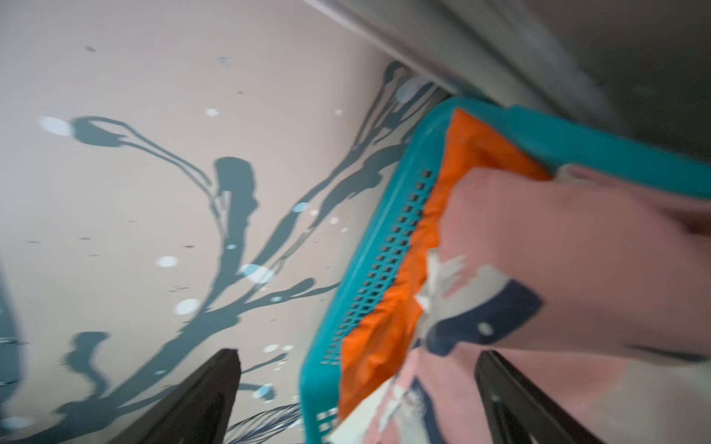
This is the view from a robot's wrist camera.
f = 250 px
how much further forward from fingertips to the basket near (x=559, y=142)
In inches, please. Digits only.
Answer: 2.2
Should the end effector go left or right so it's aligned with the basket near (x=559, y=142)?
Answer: right
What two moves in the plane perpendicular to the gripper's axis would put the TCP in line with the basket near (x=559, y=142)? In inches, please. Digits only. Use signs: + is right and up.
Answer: (3.6, 2.6)
